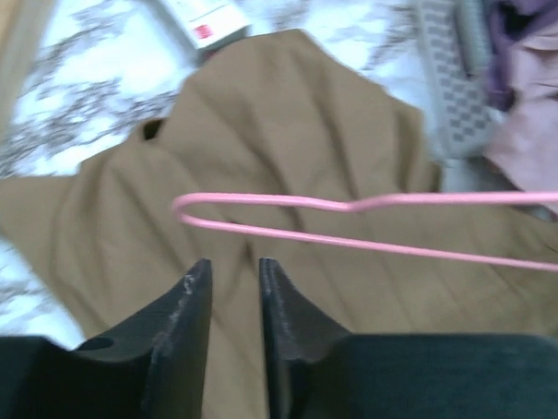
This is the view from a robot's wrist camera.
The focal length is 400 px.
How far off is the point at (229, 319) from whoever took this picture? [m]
0.279 m
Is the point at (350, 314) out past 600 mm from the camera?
No
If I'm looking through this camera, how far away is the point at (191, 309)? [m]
0.100 m
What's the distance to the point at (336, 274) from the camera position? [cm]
30.9 cm
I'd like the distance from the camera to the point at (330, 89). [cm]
35.0 cm
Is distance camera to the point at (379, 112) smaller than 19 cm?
No
